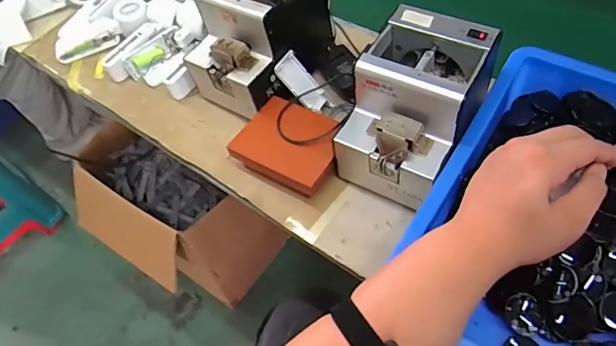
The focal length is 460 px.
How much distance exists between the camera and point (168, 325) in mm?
1291

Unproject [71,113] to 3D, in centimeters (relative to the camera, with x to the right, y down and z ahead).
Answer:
(-80.0, -20.6, 158.3)

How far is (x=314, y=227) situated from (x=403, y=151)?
146mm

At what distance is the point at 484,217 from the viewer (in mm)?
348

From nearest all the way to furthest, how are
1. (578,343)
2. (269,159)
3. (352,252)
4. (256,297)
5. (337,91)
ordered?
(578,343)
(352,252)
(269,159)
(337,91)
(256,297)

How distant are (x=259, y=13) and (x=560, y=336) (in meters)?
0.483

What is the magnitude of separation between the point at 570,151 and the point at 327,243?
0.281 meters

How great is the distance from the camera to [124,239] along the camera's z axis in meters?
1.050

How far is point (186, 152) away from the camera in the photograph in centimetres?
63.9

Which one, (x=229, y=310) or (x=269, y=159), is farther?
(x=229, y=310)

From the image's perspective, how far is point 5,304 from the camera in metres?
1.373

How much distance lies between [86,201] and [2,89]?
0.547 meters

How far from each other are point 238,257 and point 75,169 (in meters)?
0.420

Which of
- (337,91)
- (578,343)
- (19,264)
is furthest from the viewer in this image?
(19,264)

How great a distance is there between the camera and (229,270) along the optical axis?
3.723 ft

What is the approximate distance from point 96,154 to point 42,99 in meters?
0.475

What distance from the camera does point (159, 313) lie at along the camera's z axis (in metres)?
1.308

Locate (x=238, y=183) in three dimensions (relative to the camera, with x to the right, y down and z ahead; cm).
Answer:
(-8.8, 1.2, 59.8)

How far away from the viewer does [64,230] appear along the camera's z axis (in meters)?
1.462

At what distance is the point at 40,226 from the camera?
1460 mm

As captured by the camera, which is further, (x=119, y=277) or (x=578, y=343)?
(x=119, y=277)

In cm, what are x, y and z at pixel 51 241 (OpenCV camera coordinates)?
(-77.6, 20.6, 144.0)

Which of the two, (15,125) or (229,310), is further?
(15,125)
